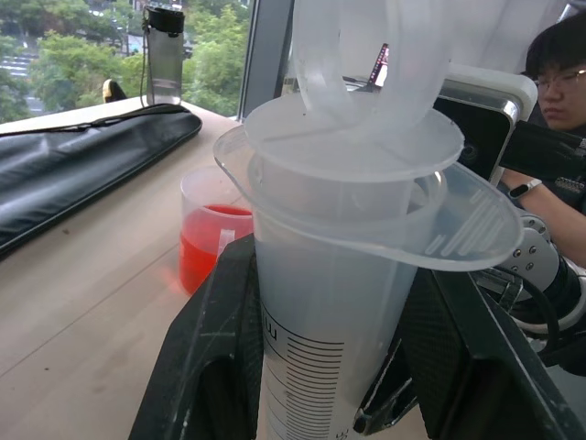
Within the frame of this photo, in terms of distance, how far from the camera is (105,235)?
377 mm

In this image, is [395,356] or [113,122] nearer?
[395,356]

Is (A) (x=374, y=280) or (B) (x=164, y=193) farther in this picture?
(B) (x=164, y=193)

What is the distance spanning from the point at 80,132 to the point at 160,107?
14.6cm

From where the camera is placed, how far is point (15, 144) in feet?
1.365

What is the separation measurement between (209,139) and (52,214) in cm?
30.4

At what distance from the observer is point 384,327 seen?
75mm

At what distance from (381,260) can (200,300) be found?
33 millimetres

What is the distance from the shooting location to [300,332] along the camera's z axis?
73 millimetres

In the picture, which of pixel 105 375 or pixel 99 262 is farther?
pixel 99 262

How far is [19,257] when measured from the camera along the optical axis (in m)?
0.328

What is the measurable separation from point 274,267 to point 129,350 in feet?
0.854

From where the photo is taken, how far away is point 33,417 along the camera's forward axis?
226 mm

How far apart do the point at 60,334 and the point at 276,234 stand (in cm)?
28.9

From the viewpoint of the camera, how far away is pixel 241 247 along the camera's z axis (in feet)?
0.258

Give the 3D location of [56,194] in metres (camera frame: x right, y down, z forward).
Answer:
(-0.255, -0.030, 0.382)

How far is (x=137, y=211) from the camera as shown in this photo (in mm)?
420

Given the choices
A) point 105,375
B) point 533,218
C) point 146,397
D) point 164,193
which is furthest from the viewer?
point 164,193

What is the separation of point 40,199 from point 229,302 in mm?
397

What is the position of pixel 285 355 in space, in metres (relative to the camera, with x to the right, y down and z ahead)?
(-0.002, 0.029, 0.079)

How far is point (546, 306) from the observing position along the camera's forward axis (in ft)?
0.770

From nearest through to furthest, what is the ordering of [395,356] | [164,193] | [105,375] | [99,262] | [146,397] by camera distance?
1. [146,397]
2. [395,356]
3. [105,375]
4. [99,262]
5. [164,193]

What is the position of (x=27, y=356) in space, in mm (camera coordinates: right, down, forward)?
(-193, 95, 257)
